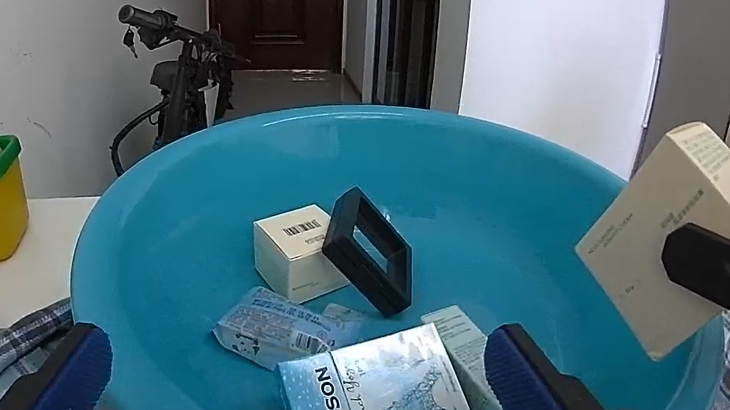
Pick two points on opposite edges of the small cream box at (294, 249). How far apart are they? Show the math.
Real span ≈ 6.2 cm
Edge pixels: (283, 213), (309, 300)
Apparent span = sqrt((309 - 283)^2 + (300 - 213)^2) = 91 px
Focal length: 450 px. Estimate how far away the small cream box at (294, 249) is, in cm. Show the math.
Depth = focal length * real span / apparent span = 450 * 6.2 / 91 = 30.7 cm
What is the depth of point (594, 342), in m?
0.23
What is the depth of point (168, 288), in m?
0.24
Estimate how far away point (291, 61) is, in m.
3.96
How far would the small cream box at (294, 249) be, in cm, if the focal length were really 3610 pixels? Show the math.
Depth = focal length * real span / apparent span = 3610 * 6.2 / 91 = 246.0 cm
